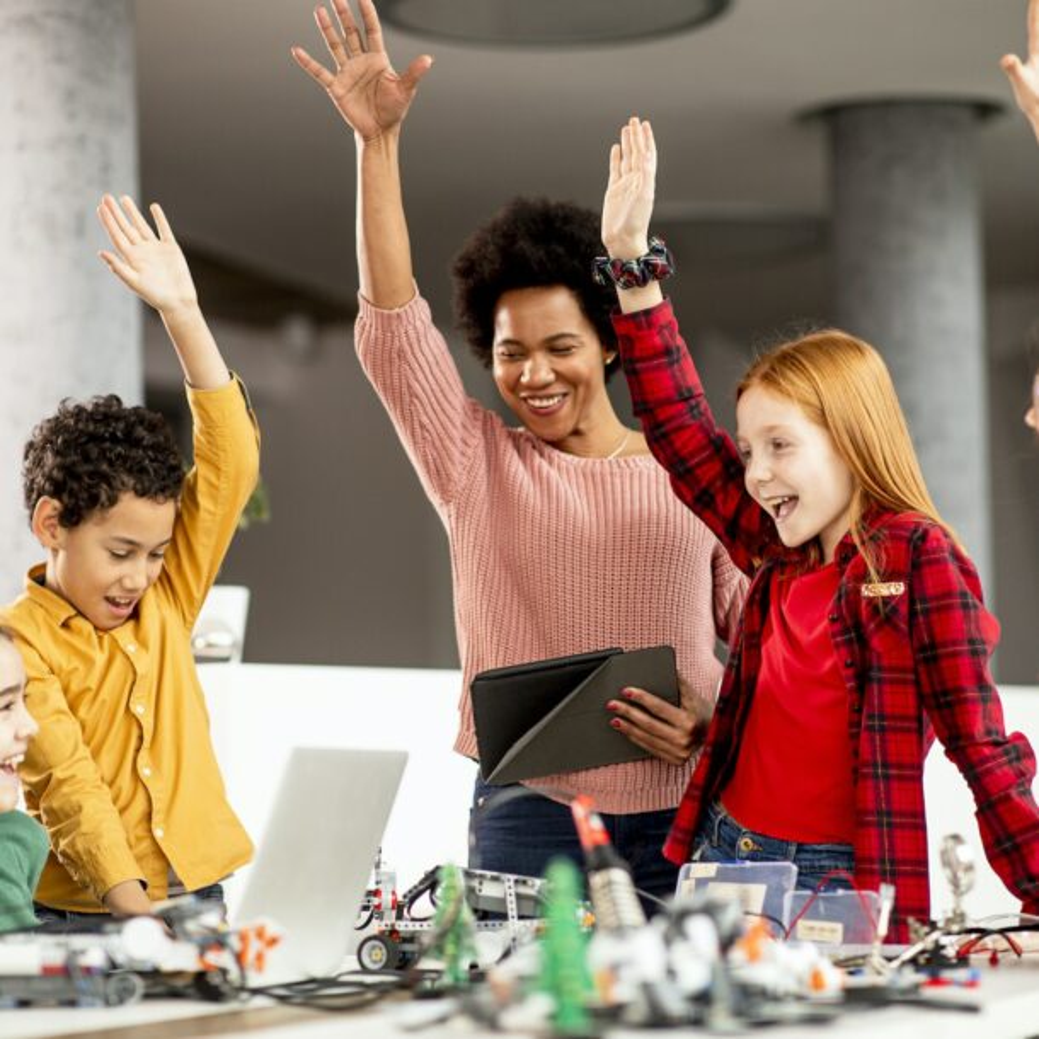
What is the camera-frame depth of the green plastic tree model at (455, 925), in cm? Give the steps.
Edges: (453, 864), (452, 986)
True size parallel to the image plane: about 11.4 cm
Apparent size = sqrt((453 - 452)^2 + (986 - 864)^2) = 122 px
Focal length: about 2630 px
Distance = focal length * true size / apparent size = 2630 * 11.4 / 122 = 245.8 cm
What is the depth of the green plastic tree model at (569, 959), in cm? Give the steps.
Edges: (555, 859), (574, 1038)
True size parallel to the image plane: about 15.1 cm
Apparent size = sqrt((574 - 555)^2 + (1038 - 859)^2) = 180 px
Distance = focal length * true size / apparent size = 2630 * 15.1 / 180 = 220.6 cm
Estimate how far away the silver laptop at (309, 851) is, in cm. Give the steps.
Edges: (347, 748), (275, 982)
True size parallel to the image plane: about 23.7 cm
Apparent size = sqrt((347 - 275)^2 + (982 - 748)^2) = 245 px
Distance = focal length * true size / apparent size = 2630 * 23.7 / 245 = 254.4 cm
